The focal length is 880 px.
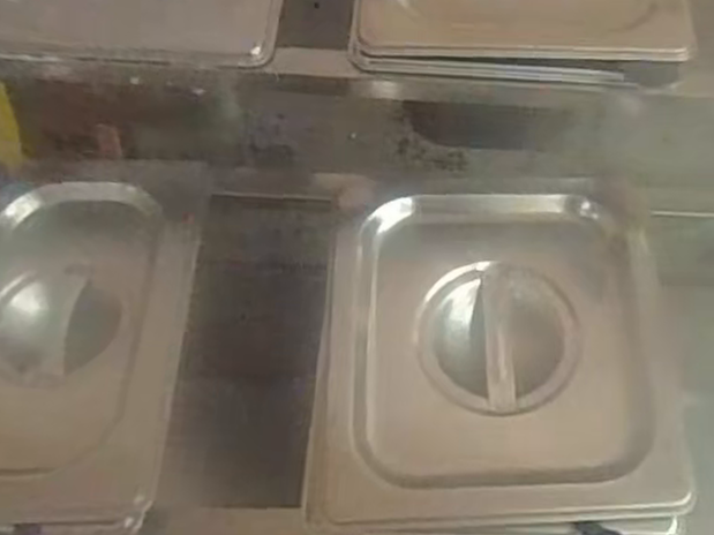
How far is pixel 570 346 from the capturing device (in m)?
0.413

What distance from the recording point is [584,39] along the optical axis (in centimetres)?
40.2

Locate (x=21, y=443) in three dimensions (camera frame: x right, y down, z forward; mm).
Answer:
(-134, 70, 400)

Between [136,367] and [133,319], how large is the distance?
26 millimetres

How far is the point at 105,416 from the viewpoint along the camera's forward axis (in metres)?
0.404

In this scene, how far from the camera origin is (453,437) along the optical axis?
39.5 cm

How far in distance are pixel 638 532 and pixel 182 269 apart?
0.788 feet

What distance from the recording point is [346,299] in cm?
42.3

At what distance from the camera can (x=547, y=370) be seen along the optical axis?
0.410 meters

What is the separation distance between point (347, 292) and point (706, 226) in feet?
1.456

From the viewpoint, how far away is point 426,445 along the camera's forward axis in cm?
39.2

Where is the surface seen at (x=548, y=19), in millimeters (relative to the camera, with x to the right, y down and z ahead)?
(93, -121, 409)

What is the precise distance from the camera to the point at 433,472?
38.9 cm

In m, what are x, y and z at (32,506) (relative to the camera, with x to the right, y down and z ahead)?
(-0.122, 0.091, 0.381)

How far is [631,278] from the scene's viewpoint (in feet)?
1.382

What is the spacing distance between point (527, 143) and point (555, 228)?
0.259 meters
